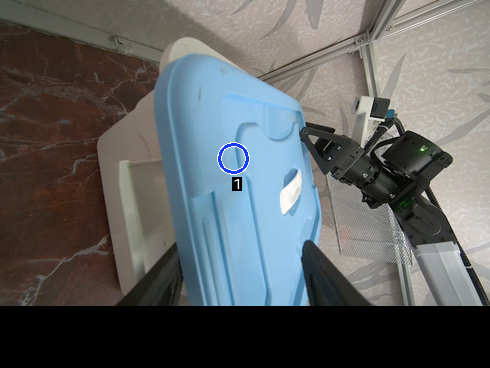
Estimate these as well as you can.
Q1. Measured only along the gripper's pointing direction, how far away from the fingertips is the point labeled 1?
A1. 38 mm

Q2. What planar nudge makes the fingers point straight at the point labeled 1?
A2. left 6 mm; up 33 mm

